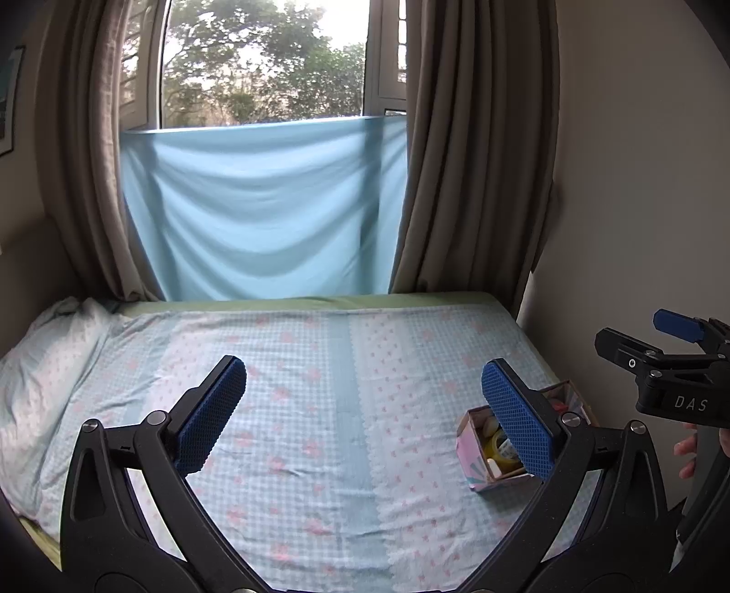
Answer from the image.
[INFO] nearer of the point at (277, 255) and the point at (271, 409): the point at (271, 409)
[INFO] nearer of the point at (346, 444) and the point at (162, 90): the point at (346, 444)
[INFO] nearer of the point at (320, 75) and the point at (540, 297): the point at (320, 75)
[INFO] spatial distance the point at (162, 90) to the point at (277, 255): 86.1 centimetres
